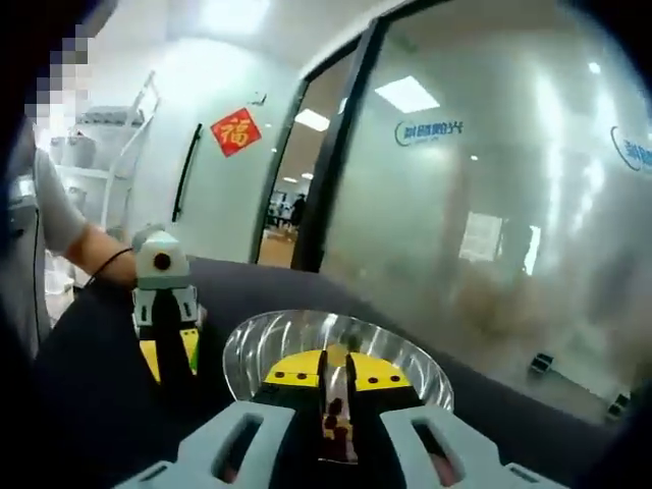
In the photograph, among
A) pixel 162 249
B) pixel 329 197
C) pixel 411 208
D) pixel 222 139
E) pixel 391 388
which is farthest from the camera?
pixel 222 139

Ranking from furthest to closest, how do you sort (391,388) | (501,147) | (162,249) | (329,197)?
(329,197) → (501,147) → (162,249) → (391,388)

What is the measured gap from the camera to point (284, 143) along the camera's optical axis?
167.6 centimetres

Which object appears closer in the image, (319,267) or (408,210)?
(408,210)

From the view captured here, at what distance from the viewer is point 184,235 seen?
58.67 inches

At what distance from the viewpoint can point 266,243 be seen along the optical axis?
1788 millimetres

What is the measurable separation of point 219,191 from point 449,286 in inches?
68.56

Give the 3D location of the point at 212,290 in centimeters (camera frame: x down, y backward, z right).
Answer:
(9.0, -41.1, -27.1)

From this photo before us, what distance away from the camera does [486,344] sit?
0.34 meters

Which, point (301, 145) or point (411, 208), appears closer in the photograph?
point (411, 208)

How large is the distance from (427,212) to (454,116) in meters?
0.29

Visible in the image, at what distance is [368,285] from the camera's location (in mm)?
666

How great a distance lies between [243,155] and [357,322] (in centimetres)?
176.1

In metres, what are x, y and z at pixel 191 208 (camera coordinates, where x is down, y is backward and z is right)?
(-0.343, -1.473, -1.202)

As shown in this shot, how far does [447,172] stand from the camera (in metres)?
0.47

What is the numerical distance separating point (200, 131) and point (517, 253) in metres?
2.09

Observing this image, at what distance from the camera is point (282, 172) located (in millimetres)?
1727

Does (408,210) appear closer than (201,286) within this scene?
No

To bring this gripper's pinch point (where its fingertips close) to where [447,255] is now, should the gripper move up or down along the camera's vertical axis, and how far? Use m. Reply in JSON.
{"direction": "up", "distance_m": 0.042}

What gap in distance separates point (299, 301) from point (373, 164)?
51.4cm

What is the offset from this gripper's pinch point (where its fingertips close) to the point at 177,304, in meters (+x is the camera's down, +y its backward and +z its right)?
(0.011, -0.078, -0.205)

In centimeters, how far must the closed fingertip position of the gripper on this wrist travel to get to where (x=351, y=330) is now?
12.1

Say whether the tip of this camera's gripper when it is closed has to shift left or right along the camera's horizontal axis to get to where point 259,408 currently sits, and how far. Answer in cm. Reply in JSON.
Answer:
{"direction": "left", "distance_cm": 3.6}

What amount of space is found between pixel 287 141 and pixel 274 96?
483 mm

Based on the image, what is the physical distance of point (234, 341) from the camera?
153 millimetres

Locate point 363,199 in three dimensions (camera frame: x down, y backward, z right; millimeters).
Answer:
(-175, -731, 95)

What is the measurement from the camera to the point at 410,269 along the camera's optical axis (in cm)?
54.3
